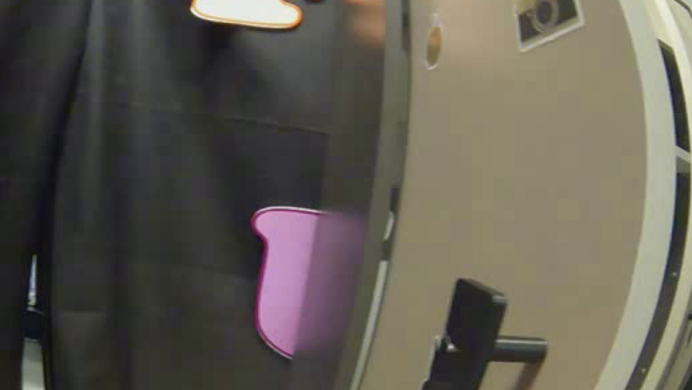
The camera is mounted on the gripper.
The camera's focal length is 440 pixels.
Need depth of the spot at x=555, y=334 from the camera. Report lengths in inches.

5.7 in

Any idea how far the spot at x=555, y=334 is from the spot at x=530, y=54? Report lengths in inches.

5.4 in

So which is further, the spot at x=363, y=382 or the spot at x=473, y=192?

The spot at x=363, y=382

